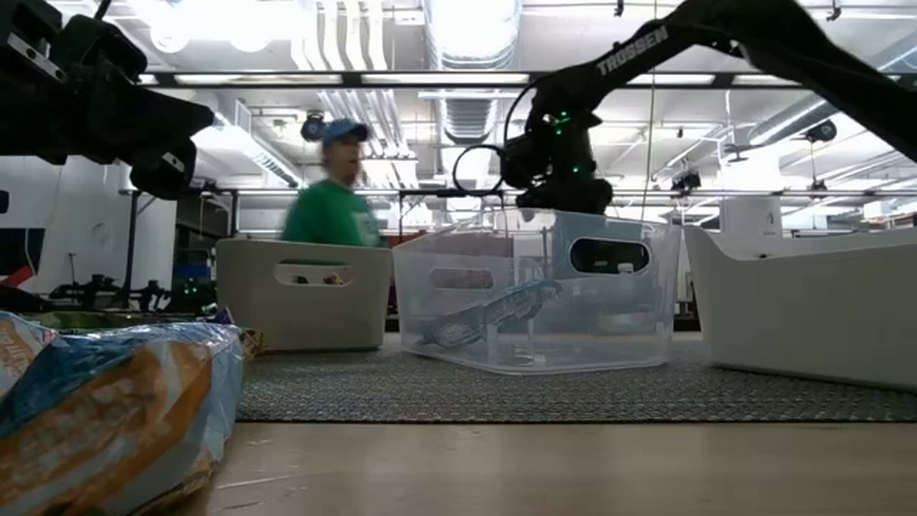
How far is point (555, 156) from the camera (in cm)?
64.4
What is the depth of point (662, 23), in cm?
56.8
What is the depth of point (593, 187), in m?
0.552
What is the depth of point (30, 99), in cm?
30.2
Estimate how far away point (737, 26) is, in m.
0.493
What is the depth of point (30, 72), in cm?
31.2
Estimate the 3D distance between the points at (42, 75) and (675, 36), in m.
0.607
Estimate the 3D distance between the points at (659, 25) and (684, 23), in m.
0.032
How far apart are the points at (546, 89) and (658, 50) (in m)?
0.144
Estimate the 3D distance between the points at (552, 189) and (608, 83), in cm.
16.0
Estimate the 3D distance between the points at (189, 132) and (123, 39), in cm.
11.2
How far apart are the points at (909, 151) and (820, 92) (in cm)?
9.8
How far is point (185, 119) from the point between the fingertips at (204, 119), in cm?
1.3
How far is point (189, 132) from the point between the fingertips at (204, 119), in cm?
1.6
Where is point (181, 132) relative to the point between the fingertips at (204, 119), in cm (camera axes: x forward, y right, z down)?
-0.1, -1.7, 1.0
